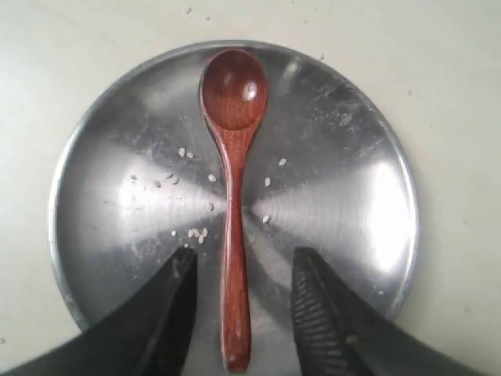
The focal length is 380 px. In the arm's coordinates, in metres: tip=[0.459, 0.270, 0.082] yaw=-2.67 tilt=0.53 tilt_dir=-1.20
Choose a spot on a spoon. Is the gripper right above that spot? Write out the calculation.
Spoon: pixel (233, 92)
Spot straight below the gripper: (235, 260)
Offset right in the image ~ -0.003 m
Offset up in the image ~ 0.091 m
Image right, in the arm's axes = (cos(yaw), sin(yaw)) = (cos(-2.67), sin(-2.67)) = (-0.891, -0.454)
Image up, in the arm's axes = (-sin(yaw), cos(yaw)) = (0.454, -0.891)
Move = offset right * image right + offset up * image up = -0.003 * (-0.891, -0.454) + 0.091 * (0.454, -0.891) = (0.044, -0.080) m
New position = tip + move = (0.459, 0.270) + (0.044, -0.080) = (0.503, 0.190) m
Length of the move = sqrt(0.044**2 + (-0.080)**2) = 0.091 m
Lined up (within 0.02 m)? 0.091 >= 0.02, so no
